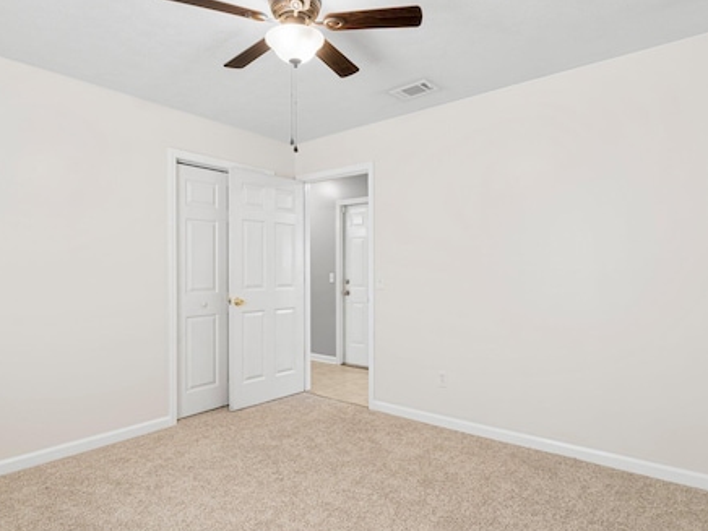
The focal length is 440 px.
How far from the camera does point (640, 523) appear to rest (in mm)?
2150

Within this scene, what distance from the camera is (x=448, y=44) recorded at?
264 cm

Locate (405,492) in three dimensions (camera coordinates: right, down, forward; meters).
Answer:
(0.28, 1.27, 2.43)

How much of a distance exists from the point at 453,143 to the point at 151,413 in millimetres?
3206

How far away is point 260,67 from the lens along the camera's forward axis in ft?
9.44

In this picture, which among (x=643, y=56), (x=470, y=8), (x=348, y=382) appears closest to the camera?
(x=470, y=8)

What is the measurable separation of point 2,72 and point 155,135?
999 millimetres

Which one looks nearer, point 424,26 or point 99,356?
point 424,26

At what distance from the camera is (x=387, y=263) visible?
392 centimetres

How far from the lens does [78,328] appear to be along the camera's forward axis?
9.88 feet

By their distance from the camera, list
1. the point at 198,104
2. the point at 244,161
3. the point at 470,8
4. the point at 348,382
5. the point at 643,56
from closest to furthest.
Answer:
the point at 470,8 → the point at 643,56 → the point at 198,104 → the point at 244,161 → the point at 348,382

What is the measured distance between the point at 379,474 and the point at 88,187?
278 cm

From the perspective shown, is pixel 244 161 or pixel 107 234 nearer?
pixel 107 234

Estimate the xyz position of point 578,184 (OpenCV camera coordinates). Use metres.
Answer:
(1.48, -0.53, 2.97)

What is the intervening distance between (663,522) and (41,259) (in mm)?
3864

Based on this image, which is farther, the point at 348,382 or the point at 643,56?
the point at 348,382

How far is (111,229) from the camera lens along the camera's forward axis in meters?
3.21

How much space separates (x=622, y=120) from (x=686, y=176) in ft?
1.64

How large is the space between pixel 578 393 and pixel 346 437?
1.64 meters

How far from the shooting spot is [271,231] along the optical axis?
169 inches

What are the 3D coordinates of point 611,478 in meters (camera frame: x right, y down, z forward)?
(1.53, 1.27, 2.63)

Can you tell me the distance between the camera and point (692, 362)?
8.40ft

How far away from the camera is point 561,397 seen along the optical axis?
3003 mm
